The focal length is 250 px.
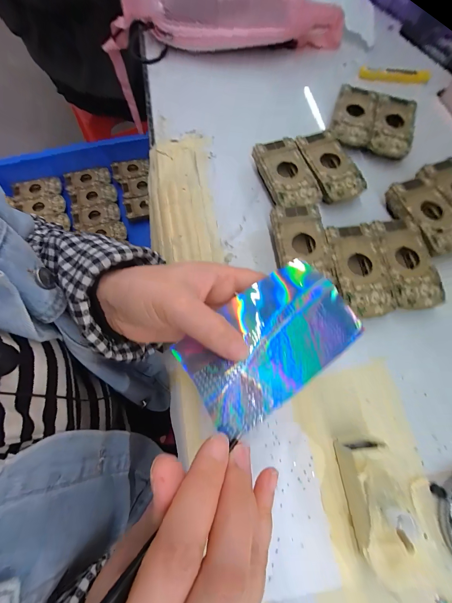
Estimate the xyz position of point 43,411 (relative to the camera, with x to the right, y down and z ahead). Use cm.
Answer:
(-12.9, 7.7, 17.4)

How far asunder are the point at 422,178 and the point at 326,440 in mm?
299

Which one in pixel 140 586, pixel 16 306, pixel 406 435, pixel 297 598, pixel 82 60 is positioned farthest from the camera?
pixel 82 60

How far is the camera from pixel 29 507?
0.501ft

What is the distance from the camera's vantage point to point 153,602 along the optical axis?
3.45 inches

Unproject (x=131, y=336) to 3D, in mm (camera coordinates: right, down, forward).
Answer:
(-73, 27, 190)

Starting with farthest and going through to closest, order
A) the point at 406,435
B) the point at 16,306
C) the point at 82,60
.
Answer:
1. the point at 82,60
2. the point at 406,435
3. the point at 16,306

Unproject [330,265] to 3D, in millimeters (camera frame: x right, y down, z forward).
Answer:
(101, -35, 239)

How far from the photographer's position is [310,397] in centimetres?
22.2

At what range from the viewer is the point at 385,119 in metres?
0.31

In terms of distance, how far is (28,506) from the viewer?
15.2 centimetres

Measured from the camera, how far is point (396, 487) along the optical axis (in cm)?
17.3

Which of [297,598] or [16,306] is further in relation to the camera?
[297,598]

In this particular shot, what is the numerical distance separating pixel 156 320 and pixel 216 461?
8.5 centimetres

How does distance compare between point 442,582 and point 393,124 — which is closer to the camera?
point 442,582

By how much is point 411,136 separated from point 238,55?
28.7 centimetres

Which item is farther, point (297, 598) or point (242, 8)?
point (242, 8)

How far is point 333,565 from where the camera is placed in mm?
184

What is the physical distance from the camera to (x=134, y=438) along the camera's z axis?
0.27 m

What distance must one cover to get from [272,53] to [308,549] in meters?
0.61

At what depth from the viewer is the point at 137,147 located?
55.0 centimetres

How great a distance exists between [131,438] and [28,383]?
0.454 feet

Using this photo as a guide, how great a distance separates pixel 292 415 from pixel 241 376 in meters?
0.10
